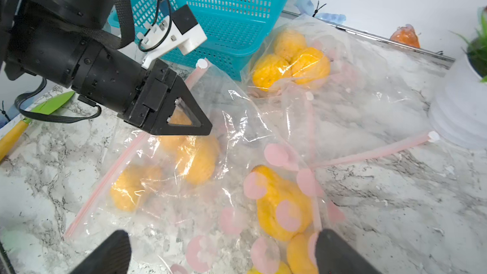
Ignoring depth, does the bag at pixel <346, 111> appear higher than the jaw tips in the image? Yes
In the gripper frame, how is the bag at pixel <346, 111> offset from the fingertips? 23.0cm to the right, 7.6cm down, 29.7cm forward
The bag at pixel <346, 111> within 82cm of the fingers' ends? Yes
